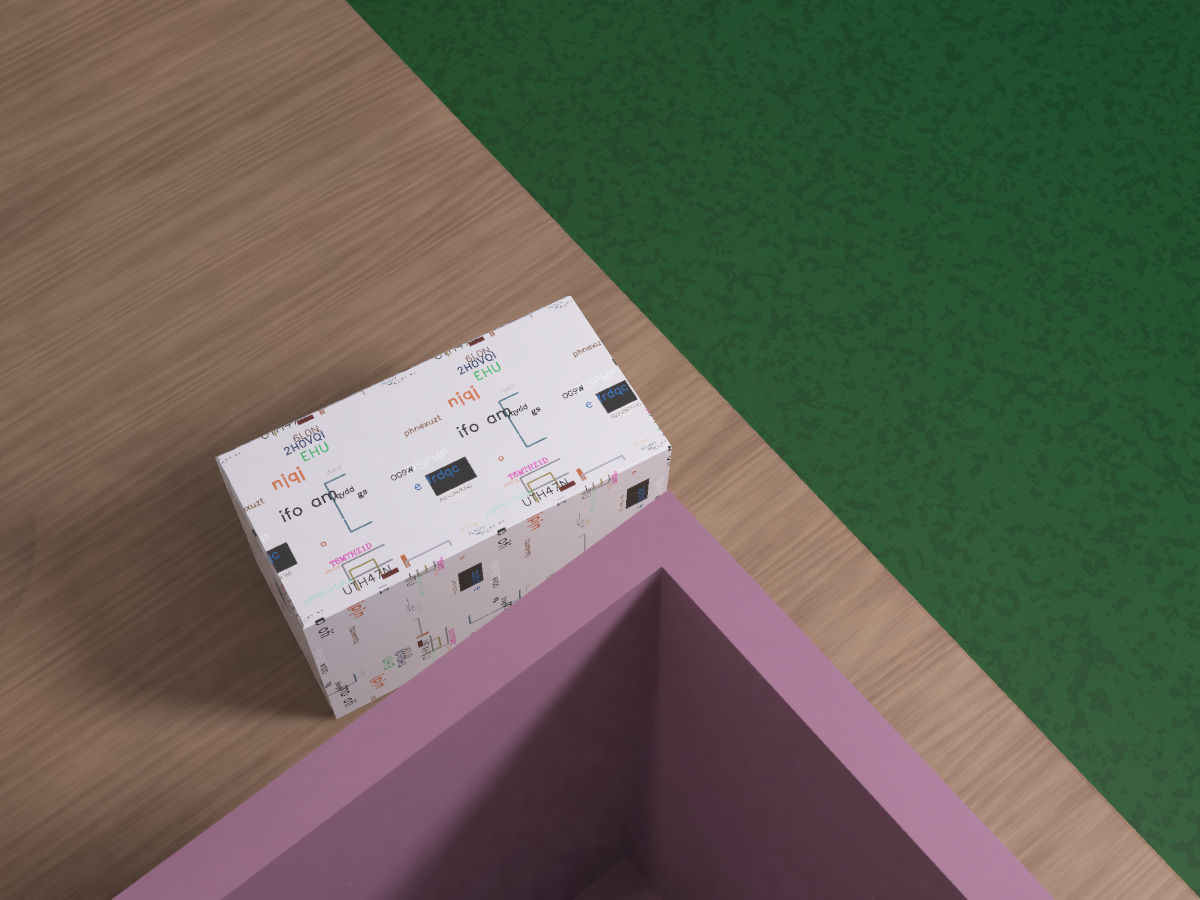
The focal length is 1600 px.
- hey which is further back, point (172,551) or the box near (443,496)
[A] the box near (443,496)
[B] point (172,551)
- [B] point (172,551)
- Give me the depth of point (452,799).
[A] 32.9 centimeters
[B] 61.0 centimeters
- [A] 32.9 centimeters
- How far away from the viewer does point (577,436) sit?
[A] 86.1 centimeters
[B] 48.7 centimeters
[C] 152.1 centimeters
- [B] 48.7 centimeters
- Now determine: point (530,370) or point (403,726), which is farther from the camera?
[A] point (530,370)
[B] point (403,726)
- [A] point (530,370)
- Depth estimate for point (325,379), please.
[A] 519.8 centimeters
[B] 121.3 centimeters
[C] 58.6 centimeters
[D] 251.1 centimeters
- [C] 58.6 centimeters
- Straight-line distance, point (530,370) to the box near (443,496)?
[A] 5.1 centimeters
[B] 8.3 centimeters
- [A] 5.1 centimeters
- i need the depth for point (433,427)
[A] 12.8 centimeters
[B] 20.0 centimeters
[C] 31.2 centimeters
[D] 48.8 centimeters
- [D] 48.8 centimeters
